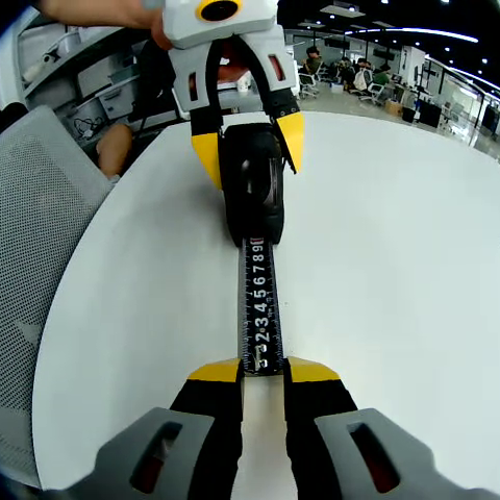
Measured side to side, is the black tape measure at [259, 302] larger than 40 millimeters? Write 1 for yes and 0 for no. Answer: 0
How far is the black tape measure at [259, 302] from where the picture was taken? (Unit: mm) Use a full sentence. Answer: The depth of the black tape measure at [259, 302] is 135 millimeters.
